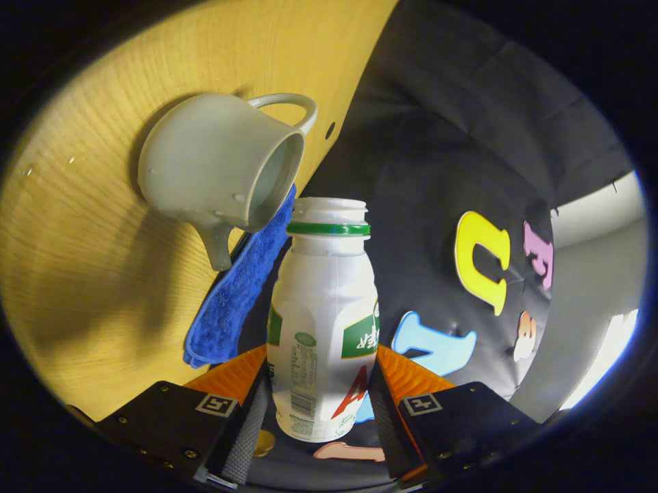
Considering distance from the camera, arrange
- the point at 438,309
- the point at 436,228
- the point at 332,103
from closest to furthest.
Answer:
the point at 332,103
the point at 438,309
the point at 436,228

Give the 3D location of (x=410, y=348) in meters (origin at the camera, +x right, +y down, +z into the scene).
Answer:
(0.196, 0.272, 0.441)

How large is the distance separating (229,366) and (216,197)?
0.10m

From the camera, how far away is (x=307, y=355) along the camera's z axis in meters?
0.08

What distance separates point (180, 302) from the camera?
0.19 meters

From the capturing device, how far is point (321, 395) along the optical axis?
0.268ft

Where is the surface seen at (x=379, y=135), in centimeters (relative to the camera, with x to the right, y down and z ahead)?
(15.3, -37.4, 55.7)

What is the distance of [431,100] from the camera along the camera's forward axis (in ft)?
1.60

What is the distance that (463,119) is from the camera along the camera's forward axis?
1.644 feet

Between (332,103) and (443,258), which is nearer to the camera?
(332,103)

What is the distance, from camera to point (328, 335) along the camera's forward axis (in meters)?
0.08

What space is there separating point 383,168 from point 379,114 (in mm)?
201

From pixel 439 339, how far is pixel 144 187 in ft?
2.01

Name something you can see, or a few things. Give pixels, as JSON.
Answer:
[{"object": "blue cloth", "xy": [232, 294]}, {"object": "white water bottle", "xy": [323, 309]}]

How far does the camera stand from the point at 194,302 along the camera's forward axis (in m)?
0.22

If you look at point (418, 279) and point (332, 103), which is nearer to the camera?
point (332, 103)

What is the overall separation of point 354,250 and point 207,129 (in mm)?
88

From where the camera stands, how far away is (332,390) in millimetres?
82
